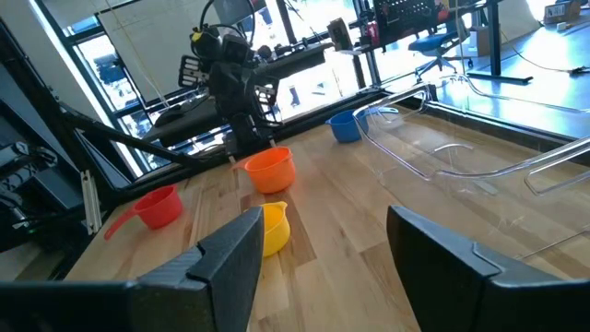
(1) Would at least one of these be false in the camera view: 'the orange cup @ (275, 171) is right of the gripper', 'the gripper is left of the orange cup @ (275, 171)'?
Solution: yes
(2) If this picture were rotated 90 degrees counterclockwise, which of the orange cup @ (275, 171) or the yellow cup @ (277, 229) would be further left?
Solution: the orange cup
